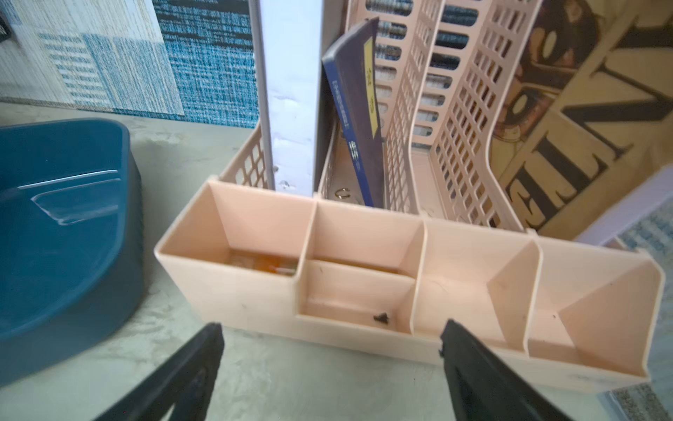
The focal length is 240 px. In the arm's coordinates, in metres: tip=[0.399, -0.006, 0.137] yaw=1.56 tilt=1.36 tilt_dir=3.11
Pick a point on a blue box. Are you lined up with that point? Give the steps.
Blue box: pixel (66, 236)
Spot straight below the gripper: (315, 418)
Error right in the image ≈ -0.264 m
Error up in the image ≈ 0.125 m
Image right, in the arm's axes = (cos(yaw), sin(yaw)) = (cos(1.56), sin(1.56)) = (0.011, 1.000)
Image up, in the arm's axes = (-sin(yaw), cos(yaw)) = (-1.000, 0.011)
Move = error right × image right + error up × image up = -0.264 × (0.011, 1.000) + 0.125 × (-1.000, 0.011) = (-0.128, -0.263) m
Goal = tip + move = (0.399, -0.006) + (-0.128, -0.263) = (0.271, -0.269) m
Distance to move = √((-0.128)² + (-0.263)²) = 0.292 m
Lined up (within 0.02 m)? 0.292 ≥ 0.02, so no
